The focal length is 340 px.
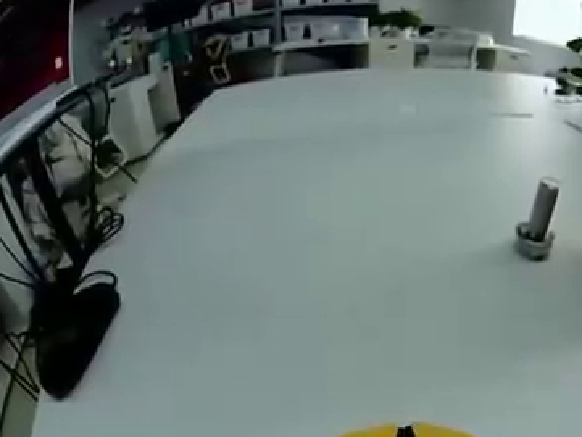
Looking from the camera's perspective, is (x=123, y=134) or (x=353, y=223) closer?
(x=353, y=223)

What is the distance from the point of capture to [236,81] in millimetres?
4367

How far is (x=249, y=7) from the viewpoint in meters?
4.05

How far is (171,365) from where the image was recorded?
0.22 meters

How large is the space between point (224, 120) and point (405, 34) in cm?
282.3

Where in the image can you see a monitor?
(12,44)

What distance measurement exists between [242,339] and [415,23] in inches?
133.10

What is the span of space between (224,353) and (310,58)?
13.369 ft

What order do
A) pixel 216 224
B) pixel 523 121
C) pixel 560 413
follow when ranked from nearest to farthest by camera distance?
1. pixel 560 413
2. pixel 216 224
3. pixel 523 121

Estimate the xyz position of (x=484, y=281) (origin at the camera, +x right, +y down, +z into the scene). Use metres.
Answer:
(0.143, 0.045, 0.221)

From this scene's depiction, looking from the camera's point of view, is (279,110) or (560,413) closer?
(560,413)

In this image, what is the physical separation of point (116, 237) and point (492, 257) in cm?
41.5

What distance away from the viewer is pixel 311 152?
0.47 metres

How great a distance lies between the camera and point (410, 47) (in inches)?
102.20

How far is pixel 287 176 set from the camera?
0.42 metres

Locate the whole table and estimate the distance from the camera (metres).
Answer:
(315, 253), 0.287 metres

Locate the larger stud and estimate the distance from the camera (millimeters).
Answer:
(539,215), 215 millimeters

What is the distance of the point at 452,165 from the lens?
0.39m

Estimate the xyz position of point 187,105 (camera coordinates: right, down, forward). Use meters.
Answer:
(-1.301, -1.346, 3.825)

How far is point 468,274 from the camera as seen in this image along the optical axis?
23.1 cm
